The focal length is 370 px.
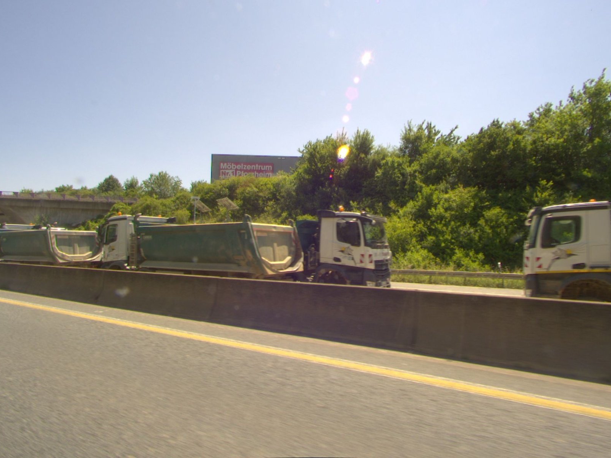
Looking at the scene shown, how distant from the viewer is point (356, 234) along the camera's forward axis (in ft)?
40.4

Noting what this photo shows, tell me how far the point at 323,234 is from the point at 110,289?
6.78 meters

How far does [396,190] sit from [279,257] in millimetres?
24236

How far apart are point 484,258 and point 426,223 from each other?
525 centimetres

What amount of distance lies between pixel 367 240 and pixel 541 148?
72.8 feet

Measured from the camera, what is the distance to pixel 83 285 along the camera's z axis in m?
10.1

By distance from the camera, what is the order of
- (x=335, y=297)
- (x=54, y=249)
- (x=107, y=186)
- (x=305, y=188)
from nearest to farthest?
1. (x=335, y=297)
2. (x=54, y=249)
3. (x=305, y=188)
4. (x=107, y=186)

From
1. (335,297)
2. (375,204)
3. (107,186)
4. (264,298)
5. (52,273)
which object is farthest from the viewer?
(107,186)

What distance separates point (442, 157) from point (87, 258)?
90.6 feet

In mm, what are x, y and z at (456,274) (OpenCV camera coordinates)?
(8948, 2567, 21943)

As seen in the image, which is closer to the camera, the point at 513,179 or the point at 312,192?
the point at 513,179

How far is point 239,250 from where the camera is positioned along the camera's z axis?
11.5 meters

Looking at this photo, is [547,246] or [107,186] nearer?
[547,246]

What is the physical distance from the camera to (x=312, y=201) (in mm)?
40787

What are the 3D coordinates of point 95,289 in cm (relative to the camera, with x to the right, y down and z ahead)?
(-543, 151, 977)

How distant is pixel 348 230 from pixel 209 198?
4304cm

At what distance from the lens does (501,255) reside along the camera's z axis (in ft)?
79.5

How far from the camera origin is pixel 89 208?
2449 inches

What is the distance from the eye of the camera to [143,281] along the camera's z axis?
8765mm

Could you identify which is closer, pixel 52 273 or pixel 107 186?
pixel 52 273

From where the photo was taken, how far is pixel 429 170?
34048 millimetres

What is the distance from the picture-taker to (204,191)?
53460 mm

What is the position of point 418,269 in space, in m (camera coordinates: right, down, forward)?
(7.54, 2.61, 24.85)
